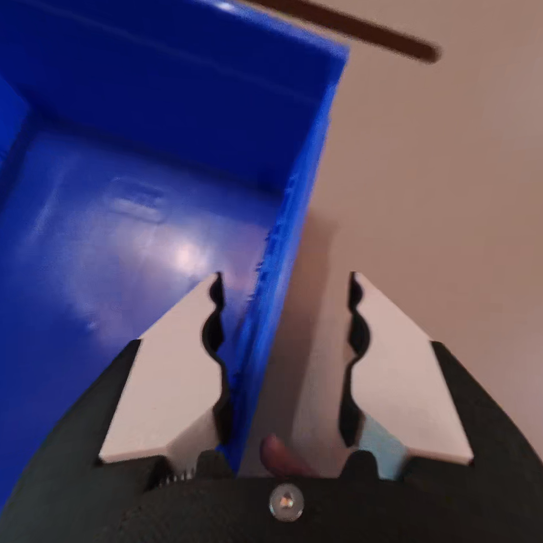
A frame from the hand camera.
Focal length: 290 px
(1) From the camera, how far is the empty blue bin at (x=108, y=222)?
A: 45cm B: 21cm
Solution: B
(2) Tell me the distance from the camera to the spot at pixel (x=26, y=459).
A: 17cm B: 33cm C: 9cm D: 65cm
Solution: A
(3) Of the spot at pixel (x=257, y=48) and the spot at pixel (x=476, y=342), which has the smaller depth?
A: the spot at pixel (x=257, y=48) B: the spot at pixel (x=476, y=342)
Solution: A
